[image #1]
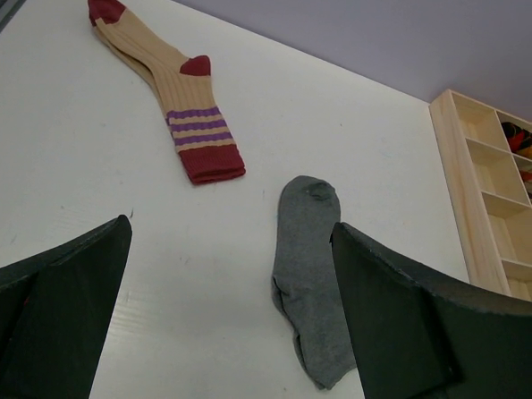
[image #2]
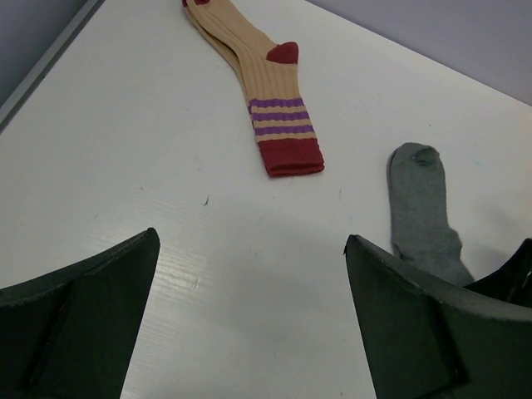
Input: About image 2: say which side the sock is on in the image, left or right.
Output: Right.
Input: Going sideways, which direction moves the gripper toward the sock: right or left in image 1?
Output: Left.
